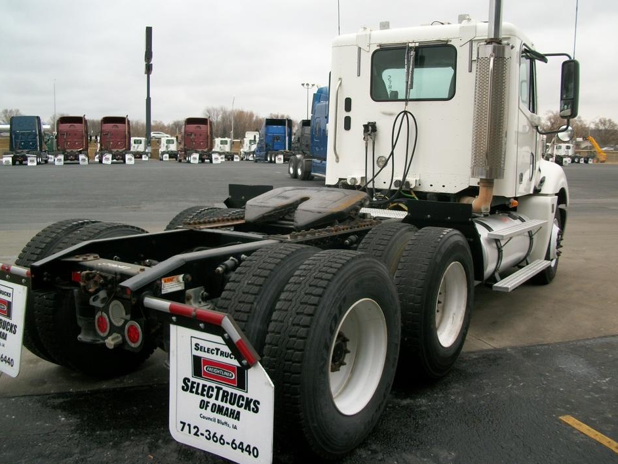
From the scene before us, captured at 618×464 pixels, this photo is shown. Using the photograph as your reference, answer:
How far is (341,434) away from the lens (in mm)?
2902

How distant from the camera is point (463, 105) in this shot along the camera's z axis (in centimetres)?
572

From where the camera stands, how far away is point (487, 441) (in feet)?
10.9

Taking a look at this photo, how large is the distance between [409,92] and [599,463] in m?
3.95

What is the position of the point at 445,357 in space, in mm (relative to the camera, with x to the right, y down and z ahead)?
(963, 884, 4084)

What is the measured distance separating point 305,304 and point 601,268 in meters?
6.99

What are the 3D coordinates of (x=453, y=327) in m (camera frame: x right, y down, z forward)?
(1.10, 0.73, 4.42)

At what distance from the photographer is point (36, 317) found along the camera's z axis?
3.57m

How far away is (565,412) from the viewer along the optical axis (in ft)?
12.3

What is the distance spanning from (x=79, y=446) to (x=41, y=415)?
523 mm

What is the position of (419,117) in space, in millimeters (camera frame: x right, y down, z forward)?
(1141, -1174, 5943)

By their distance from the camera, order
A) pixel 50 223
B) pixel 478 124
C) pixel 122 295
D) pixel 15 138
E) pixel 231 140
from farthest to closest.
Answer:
pixel 231 140 → pixel 15 138 → pixel 50 223 → pixel 478 124 → pixel 122 295

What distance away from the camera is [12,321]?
324 centimetres

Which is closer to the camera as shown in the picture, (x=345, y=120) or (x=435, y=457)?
(x=435, y=457)

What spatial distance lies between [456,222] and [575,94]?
2147 millimetres

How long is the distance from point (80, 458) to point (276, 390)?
3.99 feet

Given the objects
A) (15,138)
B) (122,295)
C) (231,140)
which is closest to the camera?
(122,295)

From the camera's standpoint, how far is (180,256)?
317 centimetres

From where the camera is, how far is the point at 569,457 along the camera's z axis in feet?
10.4

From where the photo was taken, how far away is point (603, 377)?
4338 mm

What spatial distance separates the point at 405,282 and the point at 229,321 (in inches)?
70.9

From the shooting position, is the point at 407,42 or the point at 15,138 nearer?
the point at 407,42

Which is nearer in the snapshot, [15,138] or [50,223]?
[50,223]
